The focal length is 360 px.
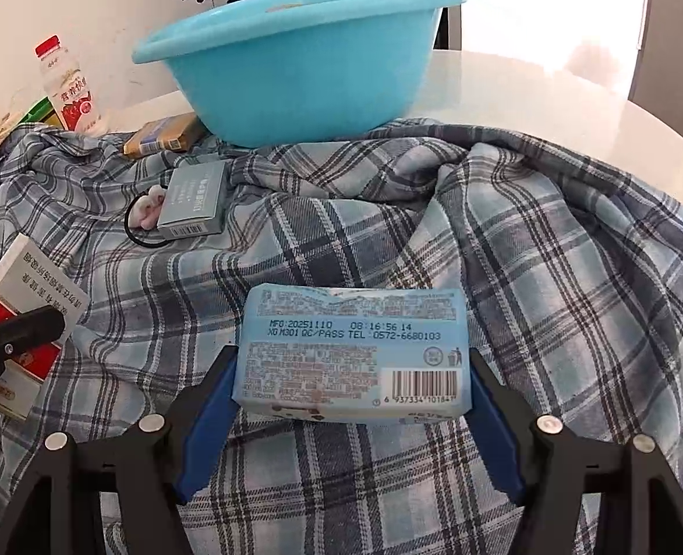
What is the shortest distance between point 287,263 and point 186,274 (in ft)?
0.21

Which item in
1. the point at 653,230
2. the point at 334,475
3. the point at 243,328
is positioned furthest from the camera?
the point at 653,230

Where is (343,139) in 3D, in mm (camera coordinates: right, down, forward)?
(2, -104, 256)

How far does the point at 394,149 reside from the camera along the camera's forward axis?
204 millimetres

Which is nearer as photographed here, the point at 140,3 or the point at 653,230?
the point at 653,230

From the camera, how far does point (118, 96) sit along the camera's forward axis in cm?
97.2

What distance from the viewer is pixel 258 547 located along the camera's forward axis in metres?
0.12

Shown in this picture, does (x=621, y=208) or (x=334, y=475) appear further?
(x=621, y=208)

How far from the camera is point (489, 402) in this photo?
8.6cm

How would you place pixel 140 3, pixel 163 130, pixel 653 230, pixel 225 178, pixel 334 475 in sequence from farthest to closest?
pixel 140 3 → pixel 163 130 → pixel 225 178 → pixel 653 230 → pixel 334 475

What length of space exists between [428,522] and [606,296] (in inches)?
5.91

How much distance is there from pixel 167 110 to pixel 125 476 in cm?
51.5

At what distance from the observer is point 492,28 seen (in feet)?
3.78

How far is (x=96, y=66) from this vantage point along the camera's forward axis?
0.83 m

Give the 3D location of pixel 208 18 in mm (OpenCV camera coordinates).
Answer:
(-158, -298, 314)

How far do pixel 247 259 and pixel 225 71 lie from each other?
129 millimetres

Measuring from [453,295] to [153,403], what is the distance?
0.17 metres

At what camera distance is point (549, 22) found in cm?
106.0

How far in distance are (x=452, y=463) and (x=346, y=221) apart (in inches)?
5.26

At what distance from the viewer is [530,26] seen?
1.10m

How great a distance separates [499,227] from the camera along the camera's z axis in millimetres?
181

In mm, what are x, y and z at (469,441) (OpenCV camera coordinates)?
(57, 75, 143)
